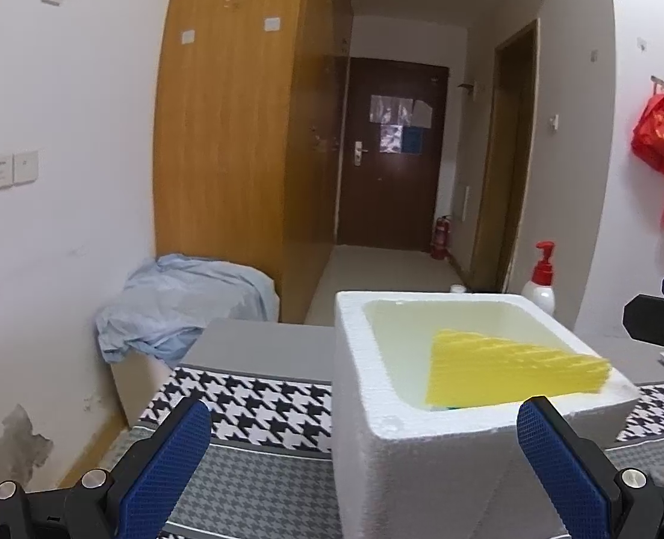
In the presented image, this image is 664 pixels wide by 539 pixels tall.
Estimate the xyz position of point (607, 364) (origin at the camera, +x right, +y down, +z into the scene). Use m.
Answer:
(0.162, 0.055, 0.170)

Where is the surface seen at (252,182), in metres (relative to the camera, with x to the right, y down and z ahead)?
(-0.312, -0.340, 1.401)

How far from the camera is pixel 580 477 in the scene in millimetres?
61

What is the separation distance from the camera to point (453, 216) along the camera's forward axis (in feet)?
11.826

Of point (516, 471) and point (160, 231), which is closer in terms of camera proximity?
point (516, 471)

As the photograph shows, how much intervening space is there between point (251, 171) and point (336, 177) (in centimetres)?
231.2

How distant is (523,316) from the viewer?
290 millimetres

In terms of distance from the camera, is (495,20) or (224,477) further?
(495,20)

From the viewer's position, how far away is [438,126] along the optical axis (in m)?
3.561

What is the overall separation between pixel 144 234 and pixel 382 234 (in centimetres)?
287.9

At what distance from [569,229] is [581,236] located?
12.5 cm

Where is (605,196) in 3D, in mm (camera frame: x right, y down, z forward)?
(1067, -310, 1155)

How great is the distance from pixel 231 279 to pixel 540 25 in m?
2.203

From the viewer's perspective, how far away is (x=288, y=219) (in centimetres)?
155.2

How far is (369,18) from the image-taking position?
10.789 ft

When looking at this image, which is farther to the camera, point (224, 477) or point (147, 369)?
point (147, 369)

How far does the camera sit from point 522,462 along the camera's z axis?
16.0 cm

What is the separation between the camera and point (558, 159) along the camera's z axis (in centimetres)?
154.6

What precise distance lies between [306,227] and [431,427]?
1930 millimetres

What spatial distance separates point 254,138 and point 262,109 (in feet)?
0.384

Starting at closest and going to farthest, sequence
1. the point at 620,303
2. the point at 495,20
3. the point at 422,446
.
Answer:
the point at 422,446 → the point at 620,303 → the point at 495,20

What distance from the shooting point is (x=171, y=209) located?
146.6cm

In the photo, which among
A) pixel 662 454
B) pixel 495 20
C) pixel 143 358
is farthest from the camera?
pixel 495 20
